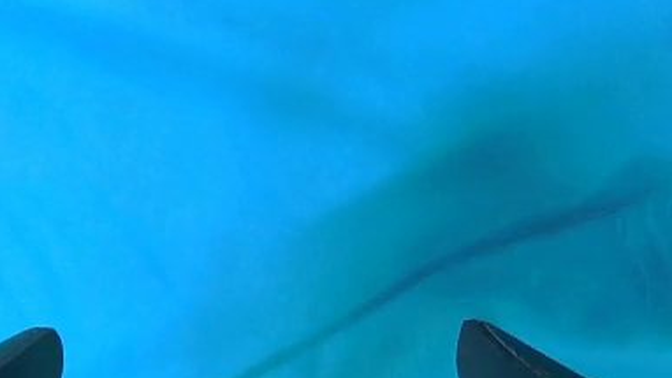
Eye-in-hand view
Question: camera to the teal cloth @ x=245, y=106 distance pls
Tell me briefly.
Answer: Around 203 millimetres.

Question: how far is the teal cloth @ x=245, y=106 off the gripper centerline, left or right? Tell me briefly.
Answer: Just about 5 millimetres to the left.

